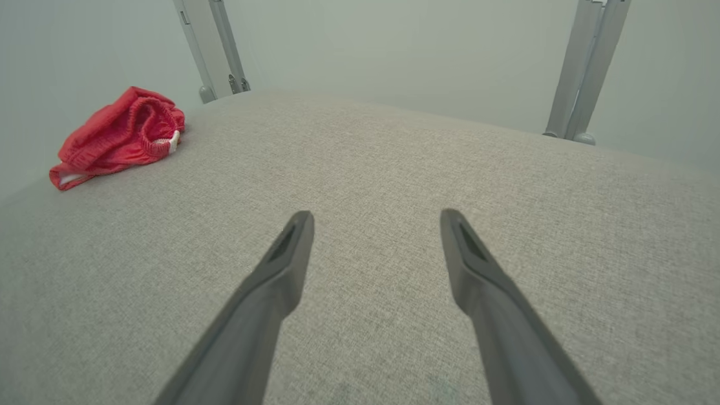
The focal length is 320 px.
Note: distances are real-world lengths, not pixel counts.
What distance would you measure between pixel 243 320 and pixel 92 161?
15.44 inches

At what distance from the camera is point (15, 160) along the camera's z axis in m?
0.731

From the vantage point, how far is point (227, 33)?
1.027 meters

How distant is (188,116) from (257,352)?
0.526 metres

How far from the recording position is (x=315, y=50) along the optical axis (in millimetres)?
859

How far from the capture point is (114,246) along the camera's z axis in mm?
274

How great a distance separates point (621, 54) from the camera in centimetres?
50.4

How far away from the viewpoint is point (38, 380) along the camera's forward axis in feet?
0.661

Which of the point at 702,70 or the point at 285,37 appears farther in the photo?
the point at 285,37

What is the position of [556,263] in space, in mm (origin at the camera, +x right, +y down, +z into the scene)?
(127, 39, 203)

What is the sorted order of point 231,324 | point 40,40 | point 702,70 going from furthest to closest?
1. point 40,40
2. point 702,70
3. point 231,324

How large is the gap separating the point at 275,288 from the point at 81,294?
0.843 feet

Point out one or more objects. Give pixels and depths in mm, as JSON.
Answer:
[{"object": "red garment", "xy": [121, 136], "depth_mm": 374}]

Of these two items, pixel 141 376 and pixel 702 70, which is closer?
pixel 141 376

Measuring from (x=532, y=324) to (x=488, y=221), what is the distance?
0.601 feet

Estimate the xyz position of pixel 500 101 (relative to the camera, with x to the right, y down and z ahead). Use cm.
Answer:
(29.3, -20.9, 65.0)

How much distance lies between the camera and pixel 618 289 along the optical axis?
18.5 cm

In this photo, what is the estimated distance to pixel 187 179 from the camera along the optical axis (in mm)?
336
